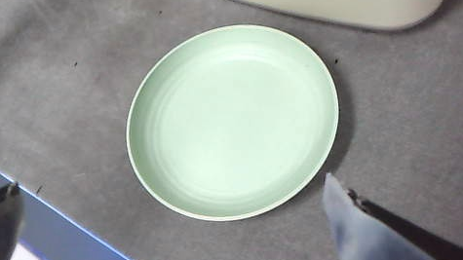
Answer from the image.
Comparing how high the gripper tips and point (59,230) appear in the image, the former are higher.
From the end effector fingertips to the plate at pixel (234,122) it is 11.7 inches.
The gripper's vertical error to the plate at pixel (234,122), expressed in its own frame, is 3.6 inches down.
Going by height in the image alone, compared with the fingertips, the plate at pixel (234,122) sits higher.
